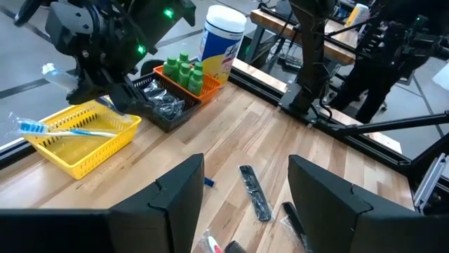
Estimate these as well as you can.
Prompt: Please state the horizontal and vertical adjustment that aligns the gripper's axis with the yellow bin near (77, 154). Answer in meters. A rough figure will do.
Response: Left by 0.28 m, down by 0.13 m.

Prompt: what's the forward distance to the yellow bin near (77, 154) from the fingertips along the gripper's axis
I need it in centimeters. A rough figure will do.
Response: 27 cm.

